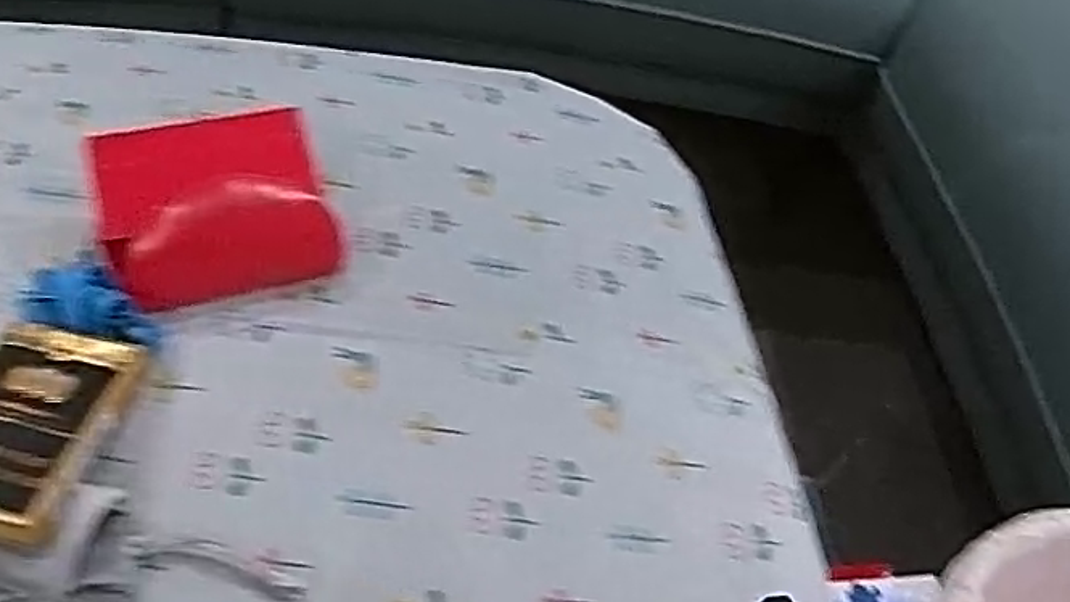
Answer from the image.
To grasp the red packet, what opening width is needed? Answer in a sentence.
The red packet measures 8.7 centimeters across.
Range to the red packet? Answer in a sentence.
Measured from the camera, the red packet is 36.3 centimeters away.
